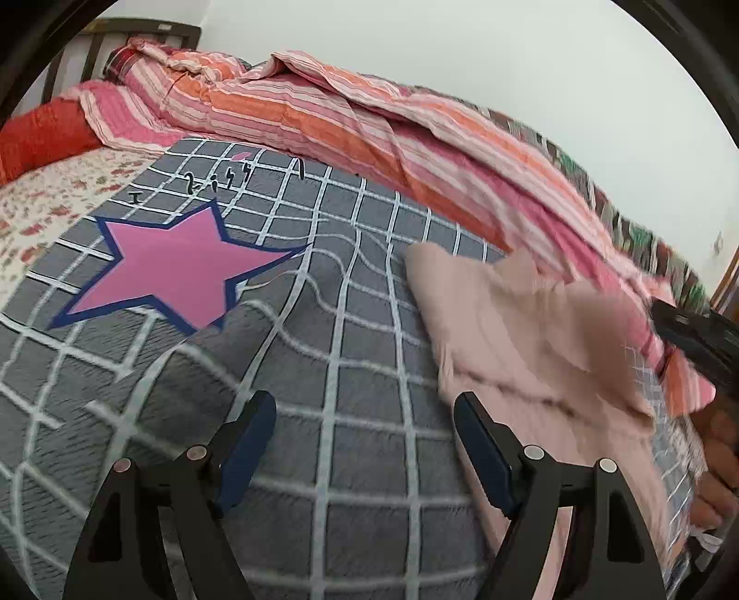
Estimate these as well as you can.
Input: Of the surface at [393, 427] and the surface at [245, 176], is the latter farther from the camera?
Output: Yes
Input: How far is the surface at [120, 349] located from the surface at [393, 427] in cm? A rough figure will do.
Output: 14 cm
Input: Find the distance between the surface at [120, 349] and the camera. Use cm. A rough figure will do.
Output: 10 cm
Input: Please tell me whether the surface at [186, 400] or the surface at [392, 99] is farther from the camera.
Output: The surface at [392, 99]
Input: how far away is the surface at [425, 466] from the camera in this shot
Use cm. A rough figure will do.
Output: 12 cm
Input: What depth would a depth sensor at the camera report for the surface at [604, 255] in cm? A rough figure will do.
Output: 37 cm
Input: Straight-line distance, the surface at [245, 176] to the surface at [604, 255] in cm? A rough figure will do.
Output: 57 cm
